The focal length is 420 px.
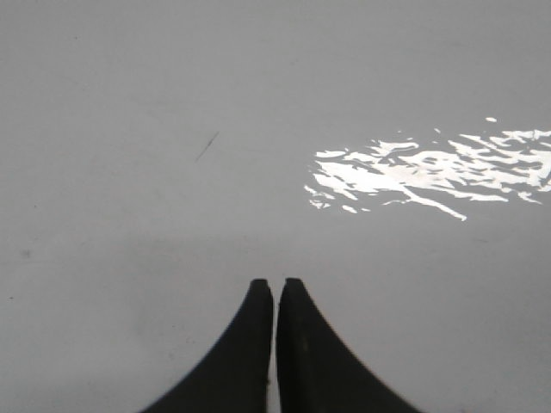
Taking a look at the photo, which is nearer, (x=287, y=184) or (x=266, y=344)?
(x=266, y=344)

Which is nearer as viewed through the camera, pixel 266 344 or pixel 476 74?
pixel 266 344

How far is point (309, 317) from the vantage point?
9.1cm

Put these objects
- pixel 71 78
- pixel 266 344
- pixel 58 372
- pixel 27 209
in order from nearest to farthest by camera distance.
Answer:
pixel 266 344 < pixel 58 372 < pixel 27 209 < pixel 71 78

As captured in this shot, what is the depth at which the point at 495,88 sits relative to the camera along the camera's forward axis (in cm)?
19.9

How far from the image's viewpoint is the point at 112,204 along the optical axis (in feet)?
0.648

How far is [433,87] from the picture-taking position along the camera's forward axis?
0.203m

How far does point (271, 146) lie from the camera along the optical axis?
201 millimetres

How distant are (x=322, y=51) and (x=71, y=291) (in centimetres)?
16.2

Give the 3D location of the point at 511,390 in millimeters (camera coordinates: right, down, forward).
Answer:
(87, 74, 159)

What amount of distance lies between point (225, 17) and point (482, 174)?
0.491ft

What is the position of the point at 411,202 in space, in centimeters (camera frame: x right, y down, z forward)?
(6.0, 0.6, 18.7)

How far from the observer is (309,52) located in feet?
0.706

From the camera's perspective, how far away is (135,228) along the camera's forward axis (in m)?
0.193

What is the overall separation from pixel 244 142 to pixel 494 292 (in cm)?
12.5

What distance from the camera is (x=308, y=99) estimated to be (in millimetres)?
207

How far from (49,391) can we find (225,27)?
0.609ft

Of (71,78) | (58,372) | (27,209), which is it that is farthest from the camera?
(71,78)

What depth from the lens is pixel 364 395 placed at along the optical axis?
0.066 meters

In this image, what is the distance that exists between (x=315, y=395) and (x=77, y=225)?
0.163 metres

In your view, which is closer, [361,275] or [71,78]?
[361,275]

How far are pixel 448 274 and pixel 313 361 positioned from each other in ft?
0.389

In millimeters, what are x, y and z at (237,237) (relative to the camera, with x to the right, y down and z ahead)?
(-17, 21, 188)
